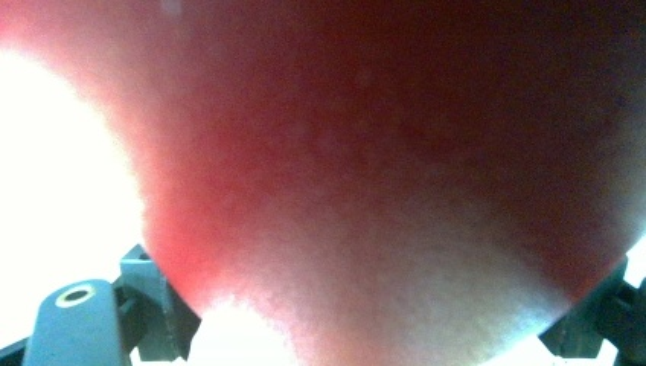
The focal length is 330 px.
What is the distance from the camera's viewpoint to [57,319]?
0.059 metres

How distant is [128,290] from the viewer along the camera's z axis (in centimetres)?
7.2

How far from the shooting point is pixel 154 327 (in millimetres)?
75

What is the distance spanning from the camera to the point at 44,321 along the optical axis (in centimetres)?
5.9

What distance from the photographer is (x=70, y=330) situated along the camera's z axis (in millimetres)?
57

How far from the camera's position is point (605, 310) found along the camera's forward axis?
0.223ft

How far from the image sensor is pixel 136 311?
0.071m

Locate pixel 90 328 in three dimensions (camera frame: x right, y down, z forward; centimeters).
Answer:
(-4.0, 2.5, 5.7)

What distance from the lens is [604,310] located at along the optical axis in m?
0.068

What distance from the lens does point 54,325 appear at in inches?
2.28
